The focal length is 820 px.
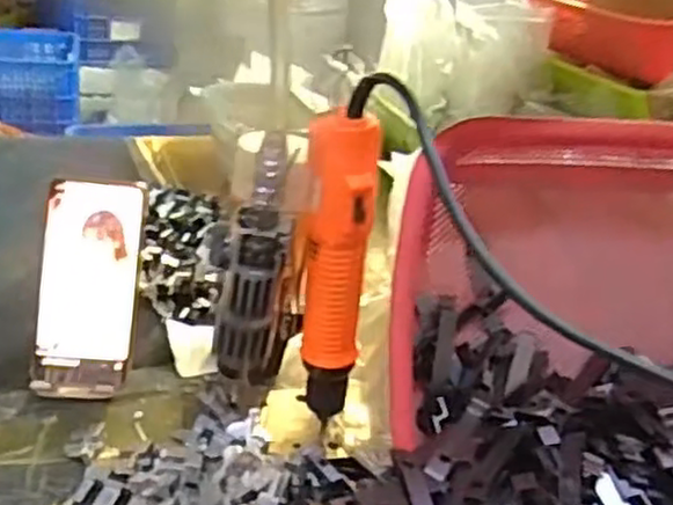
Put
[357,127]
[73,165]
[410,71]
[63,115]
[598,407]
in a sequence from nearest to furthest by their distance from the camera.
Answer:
[357,127] < [598,407] < [73,165] < [410,71] < [63,115]

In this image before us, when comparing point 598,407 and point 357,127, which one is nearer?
point 357,127

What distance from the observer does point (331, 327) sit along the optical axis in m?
0.570

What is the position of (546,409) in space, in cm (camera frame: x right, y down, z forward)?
(16.3, 12.2, 64.5)

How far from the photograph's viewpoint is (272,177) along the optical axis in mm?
486

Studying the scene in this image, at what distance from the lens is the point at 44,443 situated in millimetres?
608

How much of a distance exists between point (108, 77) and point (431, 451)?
2.481 m

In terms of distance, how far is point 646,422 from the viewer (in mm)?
600

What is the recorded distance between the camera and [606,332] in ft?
2.354

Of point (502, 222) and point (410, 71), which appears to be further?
point (410, 71)

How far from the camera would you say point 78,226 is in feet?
2.125

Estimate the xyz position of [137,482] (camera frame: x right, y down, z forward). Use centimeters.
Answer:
(-13.4, 15.5, 54.8)

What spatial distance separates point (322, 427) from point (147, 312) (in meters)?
0.243

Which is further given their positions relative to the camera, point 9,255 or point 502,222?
point 9,255

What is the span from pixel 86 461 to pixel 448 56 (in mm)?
854

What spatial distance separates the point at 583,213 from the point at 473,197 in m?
0.100

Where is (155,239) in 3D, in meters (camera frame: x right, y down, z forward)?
(-0.196, -0.014, 0.880)

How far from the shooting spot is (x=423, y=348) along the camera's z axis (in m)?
0.648

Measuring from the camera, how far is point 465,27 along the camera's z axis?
1255 millimetres

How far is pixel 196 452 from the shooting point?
0.567 metres

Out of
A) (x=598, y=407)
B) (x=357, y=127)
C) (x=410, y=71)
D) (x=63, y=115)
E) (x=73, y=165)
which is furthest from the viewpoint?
(x=63, y=115)

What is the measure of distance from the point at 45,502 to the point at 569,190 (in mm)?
469

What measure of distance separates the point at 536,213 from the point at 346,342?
0.214m
